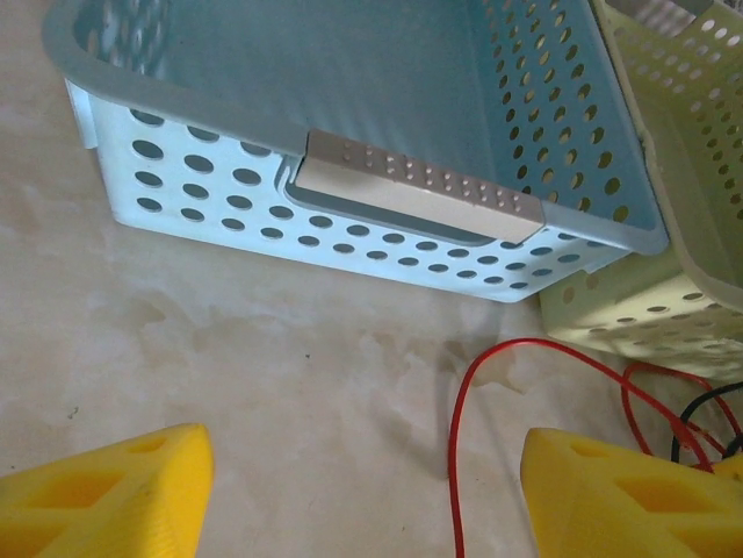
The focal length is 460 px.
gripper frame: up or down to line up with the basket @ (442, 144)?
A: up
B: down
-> A
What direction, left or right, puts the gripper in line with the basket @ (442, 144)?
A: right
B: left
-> A
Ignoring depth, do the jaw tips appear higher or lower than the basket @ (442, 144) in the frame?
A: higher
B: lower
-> B
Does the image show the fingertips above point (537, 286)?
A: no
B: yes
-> A
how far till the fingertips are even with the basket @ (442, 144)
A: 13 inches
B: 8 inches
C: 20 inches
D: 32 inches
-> B
